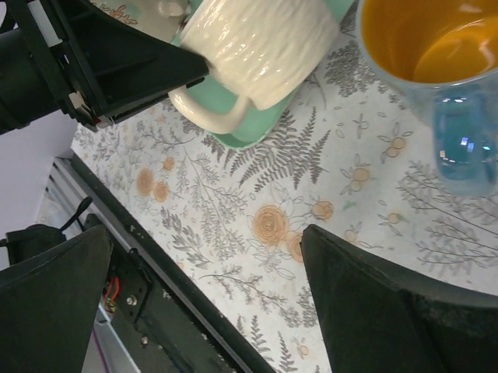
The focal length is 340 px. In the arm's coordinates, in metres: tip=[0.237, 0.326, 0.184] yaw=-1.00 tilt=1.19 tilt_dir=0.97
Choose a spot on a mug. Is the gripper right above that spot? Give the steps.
Mug: pixel (447, 48)
Spot straight below the gripper: (357, 234)
Error right in the picture ≈ 0.075 m
Error up in the picture ≈ 0.129 m
Picture right, in the arm's axes = (cos(yaw), sin(yaw)) = (cos(-1.00), sin(-1.00)) = (0.540, -0.841)
Picture up, in the arm's axes = (-sin(yaw), cos(yaw)) = (0.841, 0.540)
Move = error right · picture right + error up · picture up = 0.075 · (0.540, -0.841) + 0.129 · (0.841, 0.540) = (0.149, 0.007) m
Target = tip + move = (0.237, 0.326) + (0.149, 0.007) = (0.386, 0.333) m
Distance to move = √(0.149² + 0.007²) = 0.149 m
Lined up (within 0.02 m)? 0.149 ≥ 0.02, so no
